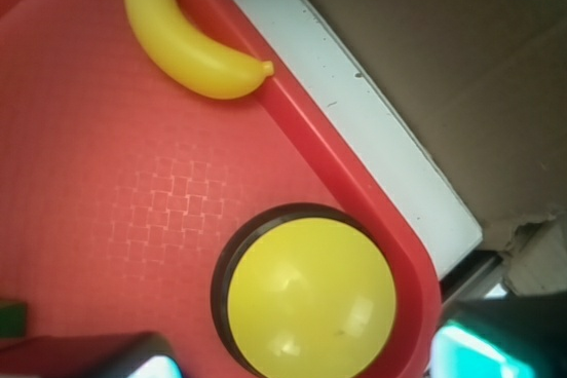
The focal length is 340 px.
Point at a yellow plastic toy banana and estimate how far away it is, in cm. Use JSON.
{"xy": [218, 72], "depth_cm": 14.7}
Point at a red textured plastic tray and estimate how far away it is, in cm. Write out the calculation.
Position in the image: (130, 175)
Endpoints: (30, 330), (313, 104)
Size in the image = √((313 - 30)² + (330 - 104)²) = 362 px
True size ≈ 17.1 cm
Depth = focal length · true size / size in the image = 340 · 17.1 / 362 = 16.1 cm
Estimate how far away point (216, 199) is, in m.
0.166
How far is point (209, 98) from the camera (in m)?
0.167
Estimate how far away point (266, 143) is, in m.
0.172
